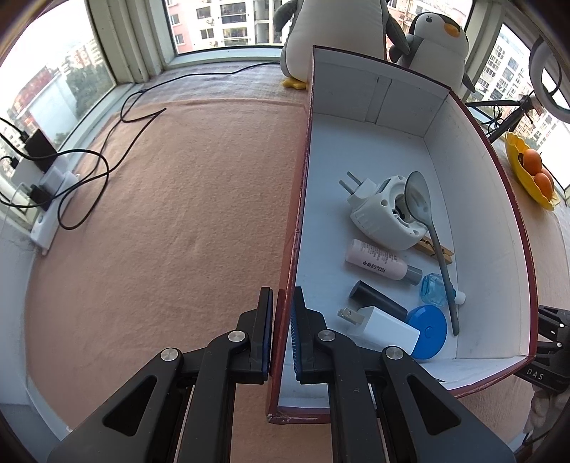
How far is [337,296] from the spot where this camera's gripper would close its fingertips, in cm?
6.6

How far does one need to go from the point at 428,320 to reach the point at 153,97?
534 mm

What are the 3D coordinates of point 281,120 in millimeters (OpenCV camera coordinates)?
(1, -154, 263)

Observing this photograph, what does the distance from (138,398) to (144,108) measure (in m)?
0.432

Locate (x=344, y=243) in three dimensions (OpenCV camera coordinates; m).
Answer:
(0.058, 0.006, 0.193)

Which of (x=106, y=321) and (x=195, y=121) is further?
(x=195, y=121)

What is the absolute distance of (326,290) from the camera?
0.176m

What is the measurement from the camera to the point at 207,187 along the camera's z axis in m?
0.217

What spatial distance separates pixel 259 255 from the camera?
0.189 m

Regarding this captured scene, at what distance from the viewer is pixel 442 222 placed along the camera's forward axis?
20.4 cm

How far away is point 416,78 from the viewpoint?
17.7cm

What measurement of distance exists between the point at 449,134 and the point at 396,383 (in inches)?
11.40

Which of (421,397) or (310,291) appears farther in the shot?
(310,291)

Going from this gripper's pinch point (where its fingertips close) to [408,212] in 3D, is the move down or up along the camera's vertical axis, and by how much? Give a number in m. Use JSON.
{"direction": "up", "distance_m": 0.054}

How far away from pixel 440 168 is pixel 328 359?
282 millimetres

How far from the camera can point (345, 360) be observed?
6.4 cm

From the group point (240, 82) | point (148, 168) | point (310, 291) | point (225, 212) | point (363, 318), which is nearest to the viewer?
point (363, 318)

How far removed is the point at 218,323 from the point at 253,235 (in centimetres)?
8.2

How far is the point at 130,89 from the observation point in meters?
0.333

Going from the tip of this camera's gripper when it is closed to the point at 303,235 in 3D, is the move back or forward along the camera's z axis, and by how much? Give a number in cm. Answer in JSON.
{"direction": "forward", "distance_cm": 6.5}

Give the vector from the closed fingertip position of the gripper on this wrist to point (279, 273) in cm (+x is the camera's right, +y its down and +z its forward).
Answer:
(-0.1, -0.4, 5.2)

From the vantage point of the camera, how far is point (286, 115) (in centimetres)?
26.8

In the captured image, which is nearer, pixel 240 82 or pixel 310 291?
pixel 310 291

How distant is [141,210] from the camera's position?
20.7cm

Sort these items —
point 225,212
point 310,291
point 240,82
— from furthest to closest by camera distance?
point 240,82, point 225,212, point 310,291

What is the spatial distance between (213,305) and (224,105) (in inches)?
10.88

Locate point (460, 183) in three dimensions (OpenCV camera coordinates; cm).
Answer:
(20.5, -6.1, 18.3)
